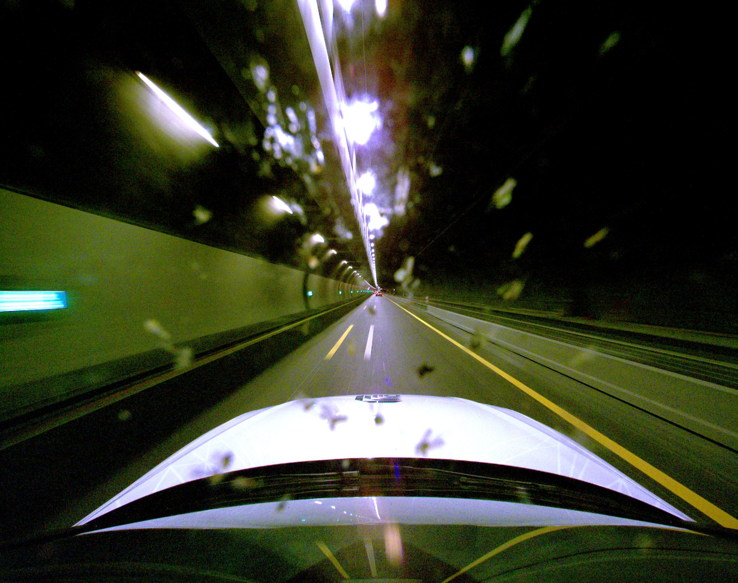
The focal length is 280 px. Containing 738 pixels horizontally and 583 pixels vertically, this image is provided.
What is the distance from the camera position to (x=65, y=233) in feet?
16.9

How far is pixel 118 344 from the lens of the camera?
6062 mm

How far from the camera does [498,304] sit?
2458 cm

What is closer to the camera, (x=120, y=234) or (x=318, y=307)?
(x=120, y=234)

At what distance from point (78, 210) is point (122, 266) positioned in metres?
1.50

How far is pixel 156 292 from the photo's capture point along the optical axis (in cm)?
742

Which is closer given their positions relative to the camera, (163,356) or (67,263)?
(67,263)

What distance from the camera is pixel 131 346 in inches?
250

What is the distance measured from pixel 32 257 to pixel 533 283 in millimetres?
22393

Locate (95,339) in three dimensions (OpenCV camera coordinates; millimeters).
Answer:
(-5672, 990, 5624)

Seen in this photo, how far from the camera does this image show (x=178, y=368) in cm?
550

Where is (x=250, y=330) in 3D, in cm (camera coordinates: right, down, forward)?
(-467, 150, 1044)

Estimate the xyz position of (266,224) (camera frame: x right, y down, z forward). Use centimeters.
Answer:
(-481, -287, 1232)

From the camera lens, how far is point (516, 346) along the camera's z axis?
6.61 m

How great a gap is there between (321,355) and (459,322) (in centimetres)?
660

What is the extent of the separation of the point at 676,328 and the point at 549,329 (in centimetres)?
387

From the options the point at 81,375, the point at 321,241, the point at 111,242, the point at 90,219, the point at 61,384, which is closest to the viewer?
the point at 61,384

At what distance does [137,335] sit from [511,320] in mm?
14098

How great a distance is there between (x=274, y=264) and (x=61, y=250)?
1020 centimetres

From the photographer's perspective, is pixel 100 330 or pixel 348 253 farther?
pixel 348 253

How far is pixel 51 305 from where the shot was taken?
16.4ft

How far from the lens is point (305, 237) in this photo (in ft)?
58.2

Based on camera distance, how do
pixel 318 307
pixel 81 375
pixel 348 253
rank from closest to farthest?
pixel 81 375 < pixel 318 307 < pixel 348 253
